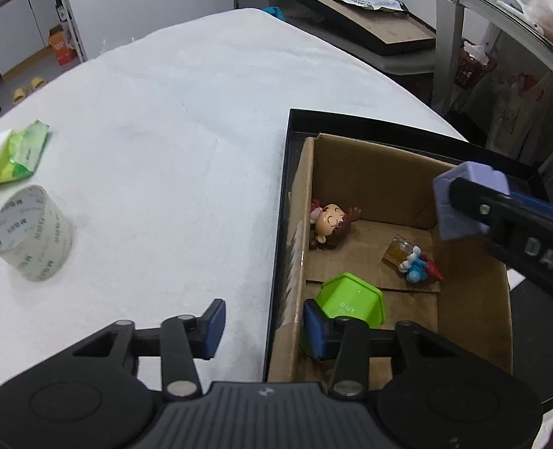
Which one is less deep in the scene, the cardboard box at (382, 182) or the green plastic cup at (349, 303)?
The green plastic cup
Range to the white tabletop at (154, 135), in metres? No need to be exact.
0.31 m
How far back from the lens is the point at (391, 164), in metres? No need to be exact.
0.20 m
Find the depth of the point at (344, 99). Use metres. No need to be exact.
0.37 m
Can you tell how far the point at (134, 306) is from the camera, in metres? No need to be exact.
0.21 m
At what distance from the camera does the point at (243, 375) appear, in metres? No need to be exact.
0.19 m
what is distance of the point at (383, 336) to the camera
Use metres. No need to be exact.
0.09 m
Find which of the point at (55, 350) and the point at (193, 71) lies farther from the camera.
The point at (193, 71)
